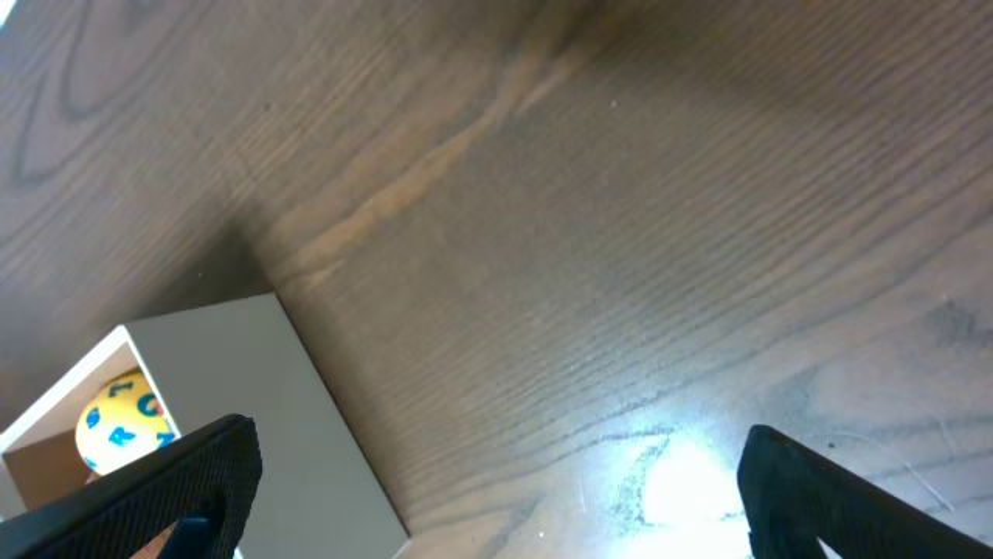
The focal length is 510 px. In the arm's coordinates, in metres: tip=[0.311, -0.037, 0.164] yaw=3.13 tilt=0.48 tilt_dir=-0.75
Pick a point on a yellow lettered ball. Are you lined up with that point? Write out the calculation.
Yellow lettered ball: pixel (121, 427)
Where the gripper would land: (618, 310)
Error right in the image ≈ -0.265 m
Error up in the image ≈ -0.074 m
Image right, in the arm's axes = (cos(yaw), sin(yaw)) = (cos(3.13), sin(3.13)) = (-1.000, 0.012)
Image up, in the arm's axes = (-sin(yaw), cos(yaw)) = (-0.012, -1.000)
Move = error right × image right + error up × image up = -0.265 × (-1.000, 0.012) + (-0.074) × (-0.012, -1.000) = (0.266, 0.071) m
Goal = tip + move = (0.311, -0.037) + (0.266, 0.071) = (0.577, 0.034) m
Distance to move = √(0.266² + 0.071²) = 0.275 m
Lined up (within 0.02 m)? 0.275 ≥ 0.02, so no
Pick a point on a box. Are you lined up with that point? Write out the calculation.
Box: pixel (219, 354)
Where the gripper would land: (618, 310)
Error right in the image ≈ -0.209 m
Error up in the image ≈ -0.030 m
Image right, in the arm's axes = (cos(yaw), sin(yaw)) = (cos(3.13), sin(3.13)) = (-1.000, 0.012)
Image up, in the arm's axes = (-sin(yaw), cos(yaw)) = (-0.012, -1.000)
Move = error right × image right + error up × image up = -0.209 × (-1.000, 0.012) + (-0.030) × (-0.012, -1.000) = (0.209, 0.027) m
Goal = tip + move = (0.311, -0.037) + (0.209, 0.027) = (0.520, -0.010) m
Distance to move = √(0.209² + 0.027²) = 0.211 m
Lined up (within 0.02 m)? 0.211 ≥ 0.02, so no
